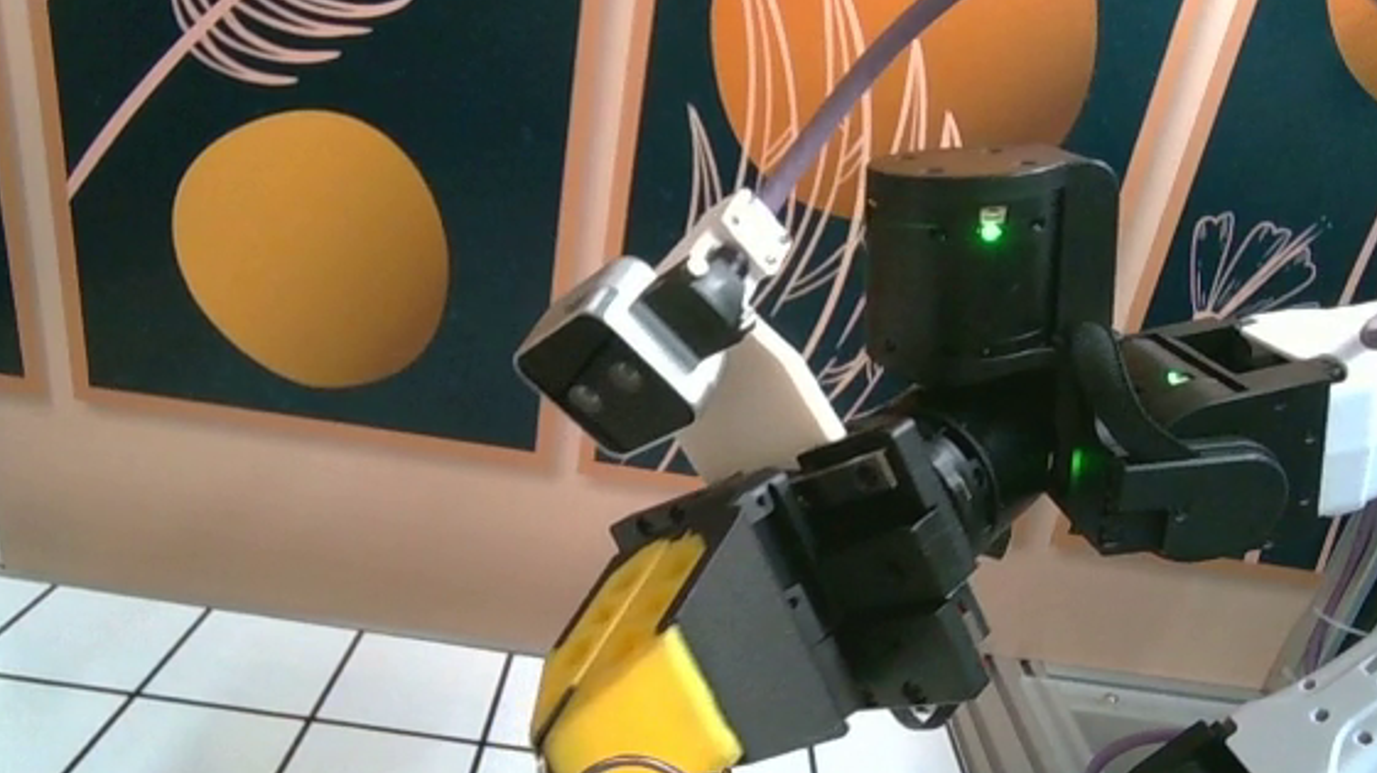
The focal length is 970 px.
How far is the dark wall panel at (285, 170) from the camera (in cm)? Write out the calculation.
Actual size ≈ 30.9 cm
Opposite edges: (68, 163), (561, 179)
Size in pixels = sqrt((561 - 68)^2 + (179 - 163)^2) = 493 px
Distance = focal length * actual size / size in pixels = 970 * 30.9 / 493 = 60.8 cm
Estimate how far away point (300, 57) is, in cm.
57.9
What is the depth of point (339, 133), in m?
0.60
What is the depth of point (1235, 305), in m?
0.65
